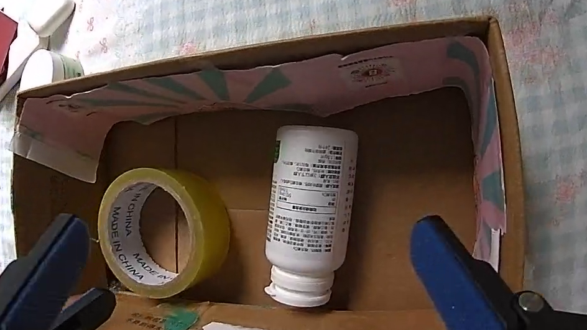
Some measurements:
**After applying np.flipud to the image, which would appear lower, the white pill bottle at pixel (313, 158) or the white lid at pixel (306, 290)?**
The white pill bottle

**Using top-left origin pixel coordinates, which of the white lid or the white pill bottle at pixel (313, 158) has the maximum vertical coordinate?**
The white lid

